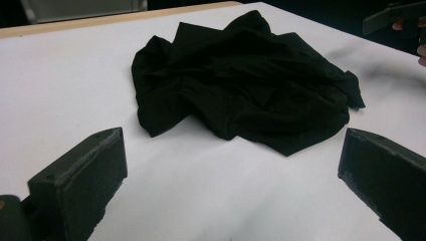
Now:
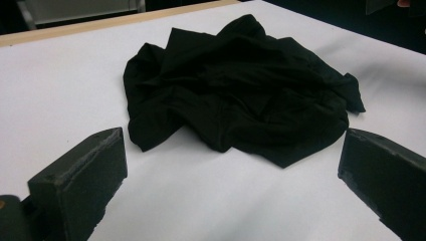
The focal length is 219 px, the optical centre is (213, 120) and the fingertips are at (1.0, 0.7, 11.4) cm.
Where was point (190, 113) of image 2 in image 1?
[198, 100]
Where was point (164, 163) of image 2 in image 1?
[171, 149]
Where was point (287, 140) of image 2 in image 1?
[291, 129]
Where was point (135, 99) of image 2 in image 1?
[143, 89]
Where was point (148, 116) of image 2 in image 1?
[157, 102]
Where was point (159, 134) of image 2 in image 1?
[167, 119]
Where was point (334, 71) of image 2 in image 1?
[335, 68]
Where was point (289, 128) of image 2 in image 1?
[293, 117]
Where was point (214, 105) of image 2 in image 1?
[220, 96]
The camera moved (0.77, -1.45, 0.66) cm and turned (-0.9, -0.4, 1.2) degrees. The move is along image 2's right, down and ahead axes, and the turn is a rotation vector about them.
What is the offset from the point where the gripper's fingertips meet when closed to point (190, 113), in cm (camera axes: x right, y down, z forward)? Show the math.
Same point in image 1: (198, 100)
Lens distortion: small
Without the rotation = (198, 100) rotated by (0.9, 0.4, -1.2) degrees = (199, 97)
Shift in y = 97 − 113 = -16 px
Pixels from centre = 97 − 120 = -23 px
Depth = (focal length × move down − pixels from centre × move ahead) ÷ shift = (219 × (-1.45) − (-23) × 0.66) ÷ (-16) = (-317.55 − (-15.18)) ÷ (-16) = -302.37 ÷ (-16) = 18.9 cm
Right of the camera = (x − centre x) × depth ÷ focal length = (190 − 213) × 18.9 ÷ 219 = -2.0 cm
Down from the camera = (y − centre y) × depth ÷ focal length = (113 − 120) × 18.9 ÷ 219 = -0.6 cm
From the fingertips = (right, down, depth) − fingertips = (-2.0, -0.6, 18.9) − (1.0, 0.7, 11.4) = (-3.0, -1.3, 7.5) cm
Is that point where the fingertips would close? no
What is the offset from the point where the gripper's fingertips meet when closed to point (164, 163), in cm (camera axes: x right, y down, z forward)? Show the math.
Same point in image 1: (171, 149)
Lens distortion: small
Without the rotation = (171, 149) rotated by (0.9, 0.4, -1.2) degrees = (173, 146)
Shift in y = 146 − 163 = -17 px
Pixels from centre = 146 − 120 = 26 px
Depth = (focal length × move down − pixels from centre × move ahead) ÷ shift = (219 × (-1.45) − 26 × 0.66) ÷ (-17) = (-317.55 − 17.16) ÷ (-17) = -334.71 ÷ (-17) = 19.7 cm
Right of the camera = (x − centre x) × depth ÷ focal length = (164 − 213) × 19.7 ÷ 219 = -4.4 cm
Down from the camera = (y − centre y) × depth ÷ focal length = (163 − 120) × 19.7 ÷ 219 = 3.9 cm
From the fingertips = (right, down, depth) − fingertips = (-4.4, 3.9, 19.7) − (1.0, 0.7, 11.4) = (-5.4, 3.2, 8.3) cm
Is that point where the fingertips would close? no
